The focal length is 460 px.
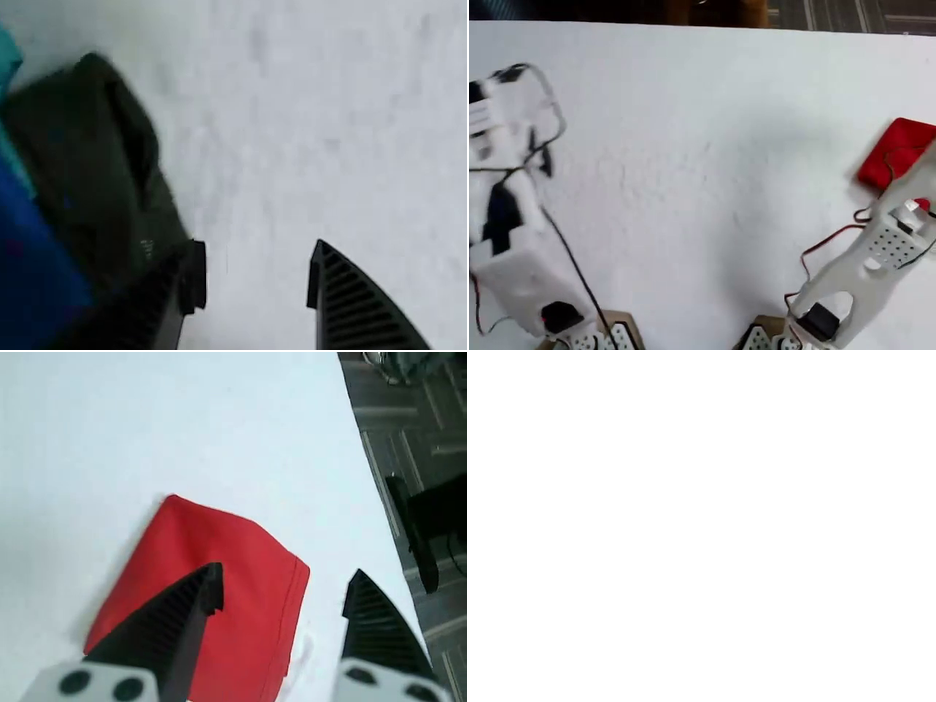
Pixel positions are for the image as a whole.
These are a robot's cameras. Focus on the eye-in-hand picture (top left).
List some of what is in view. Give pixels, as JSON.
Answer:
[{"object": "dark shirt", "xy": [94, 172]}]

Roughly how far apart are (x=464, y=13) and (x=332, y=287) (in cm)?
11.7

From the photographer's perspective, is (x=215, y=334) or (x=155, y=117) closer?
(x=155, y=117)

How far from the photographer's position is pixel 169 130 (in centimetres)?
18.2

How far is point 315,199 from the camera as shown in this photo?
0.198 metres

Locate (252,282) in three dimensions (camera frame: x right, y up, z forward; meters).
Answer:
(0.009, -0.051, 0.217)

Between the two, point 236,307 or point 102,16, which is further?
point 236,307

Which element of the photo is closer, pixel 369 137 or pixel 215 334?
pixel 369 137

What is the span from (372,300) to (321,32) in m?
0.103

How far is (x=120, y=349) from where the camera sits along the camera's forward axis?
0.090 m

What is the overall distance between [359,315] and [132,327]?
0.049m

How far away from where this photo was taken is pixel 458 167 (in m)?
0.193

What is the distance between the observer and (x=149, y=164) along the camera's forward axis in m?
0.169

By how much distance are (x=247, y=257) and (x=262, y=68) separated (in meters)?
0.087

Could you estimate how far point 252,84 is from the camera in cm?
17.5

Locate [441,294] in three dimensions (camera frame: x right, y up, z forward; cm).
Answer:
(10.1, -5.8, 22.4)

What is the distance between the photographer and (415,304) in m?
0.226

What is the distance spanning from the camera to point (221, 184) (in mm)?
193
